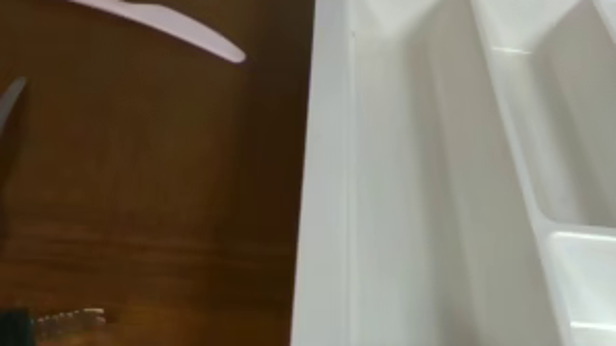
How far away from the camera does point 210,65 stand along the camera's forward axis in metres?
0.388

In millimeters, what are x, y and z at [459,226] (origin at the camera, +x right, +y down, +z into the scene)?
(73, 26, 325)

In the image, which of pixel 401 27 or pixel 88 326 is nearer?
pixel 88 326

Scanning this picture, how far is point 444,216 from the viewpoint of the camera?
331 mm

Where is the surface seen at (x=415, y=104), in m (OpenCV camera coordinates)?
(0.063, -0.040, 0.390)

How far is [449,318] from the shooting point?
0.290 m

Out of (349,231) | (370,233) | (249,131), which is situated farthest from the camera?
(249,131)

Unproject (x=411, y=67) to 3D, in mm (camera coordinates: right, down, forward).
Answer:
(65, -66, 413)

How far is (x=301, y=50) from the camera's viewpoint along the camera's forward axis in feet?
1.337

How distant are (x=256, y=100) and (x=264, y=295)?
0.125 metres

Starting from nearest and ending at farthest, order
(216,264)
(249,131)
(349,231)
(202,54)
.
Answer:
(349,231), (216,264), (249,131), (202,54)

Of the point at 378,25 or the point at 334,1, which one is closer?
the point at 334,1

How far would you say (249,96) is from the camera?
373 mm

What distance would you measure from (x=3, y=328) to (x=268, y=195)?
0.233 metres

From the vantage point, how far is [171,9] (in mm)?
424

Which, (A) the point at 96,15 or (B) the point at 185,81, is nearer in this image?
(B) the point at 185,81

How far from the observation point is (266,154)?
13.52 inches

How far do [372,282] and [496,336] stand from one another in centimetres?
5.9

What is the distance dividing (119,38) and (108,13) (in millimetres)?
26

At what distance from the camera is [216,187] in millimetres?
324

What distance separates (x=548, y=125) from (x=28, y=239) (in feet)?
0.927

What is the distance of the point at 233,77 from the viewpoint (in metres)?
0.383

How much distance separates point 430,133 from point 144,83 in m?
0.160
